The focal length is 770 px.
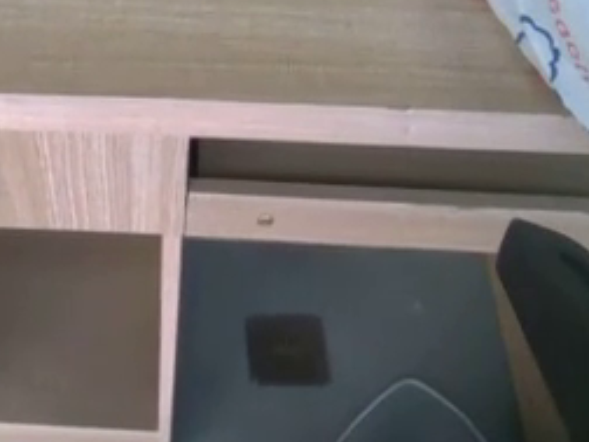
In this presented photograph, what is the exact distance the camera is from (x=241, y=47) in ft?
1.51

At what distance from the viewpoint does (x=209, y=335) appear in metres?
1.11

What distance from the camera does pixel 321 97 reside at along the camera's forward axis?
1.459 feet

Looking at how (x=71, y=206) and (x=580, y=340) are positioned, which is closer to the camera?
(x=580, y=340)

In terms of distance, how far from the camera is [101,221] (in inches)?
20.70

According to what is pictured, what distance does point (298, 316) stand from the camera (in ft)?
3.81

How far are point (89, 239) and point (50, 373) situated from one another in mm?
212

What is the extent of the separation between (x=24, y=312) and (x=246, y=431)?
0.34 meters

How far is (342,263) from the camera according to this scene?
1.24 meters

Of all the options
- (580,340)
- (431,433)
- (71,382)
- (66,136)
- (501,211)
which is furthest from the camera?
(431,433)

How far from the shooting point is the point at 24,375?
898 mm

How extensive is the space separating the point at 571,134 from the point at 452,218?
10.6 cm

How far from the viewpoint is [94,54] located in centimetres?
43.7

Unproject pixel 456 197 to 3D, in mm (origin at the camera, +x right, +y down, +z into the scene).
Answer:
(104, -14, 554)

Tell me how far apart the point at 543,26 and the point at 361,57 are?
0.314 ft

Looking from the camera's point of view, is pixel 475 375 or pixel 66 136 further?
pixel 475 375

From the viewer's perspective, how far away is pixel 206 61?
44.8 centimetres

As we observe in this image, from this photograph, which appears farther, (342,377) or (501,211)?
(342,377)

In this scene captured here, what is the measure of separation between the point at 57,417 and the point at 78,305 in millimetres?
161

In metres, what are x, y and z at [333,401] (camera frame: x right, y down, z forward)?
(0.050, 0.252, 1.087)

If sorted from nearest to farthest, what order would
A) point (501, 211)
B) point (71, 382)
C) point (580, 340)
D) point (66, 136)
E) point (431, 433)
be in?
point (580, 340) < point (66, 136) < point (501, 211) < point (71, 382) < point (431, 433)

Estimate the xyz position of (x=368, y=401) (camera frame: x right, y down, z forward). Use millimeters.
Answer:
(97, 252, 1098)

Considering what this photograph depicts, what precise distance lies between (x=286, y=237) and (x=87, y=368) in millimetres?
476
